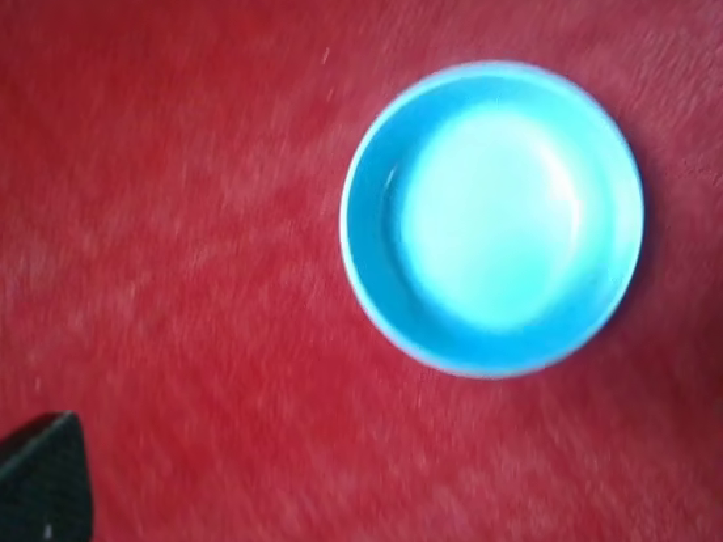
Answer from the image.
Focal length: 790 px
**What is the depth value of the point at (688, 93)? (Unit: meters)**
Its depth is about 0.350 m.

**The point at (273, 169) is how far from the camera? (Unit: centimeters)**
Estimated at 36.4 cm.

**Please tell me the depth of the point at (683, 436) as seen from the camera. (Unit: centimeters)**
It's roughly 35.7 cm from the lens.

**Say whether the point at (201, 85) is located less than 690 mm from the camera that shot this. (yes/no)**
Yes.

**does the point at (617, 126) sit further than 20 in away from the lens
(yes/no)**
No.

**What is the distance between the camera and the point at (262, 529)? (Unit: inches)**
Its depth is about 14.6 in.

